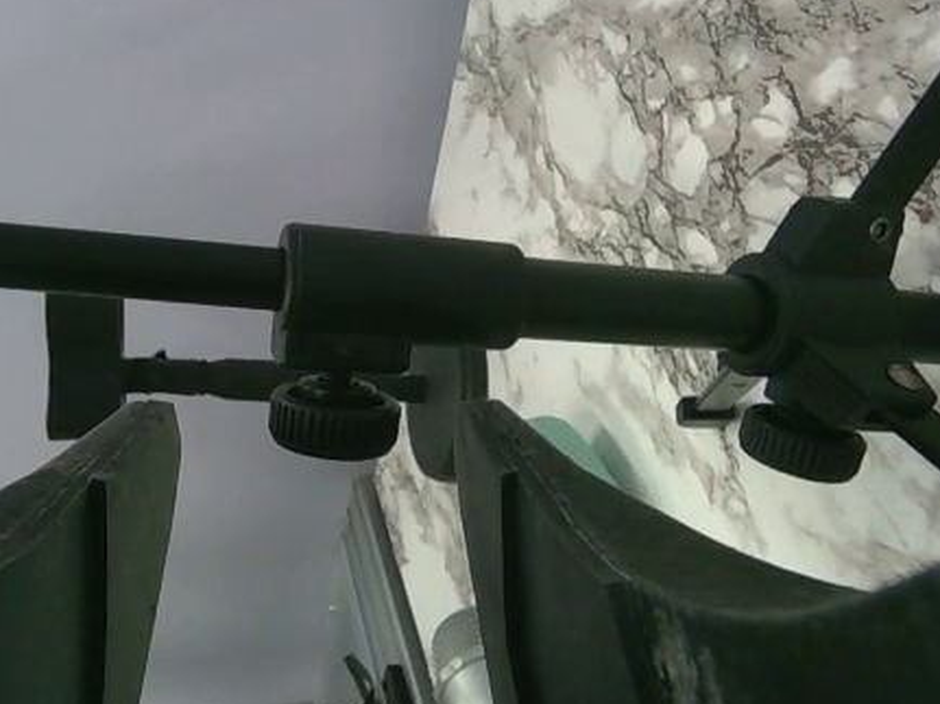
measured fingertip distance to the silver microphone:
26.4cm.
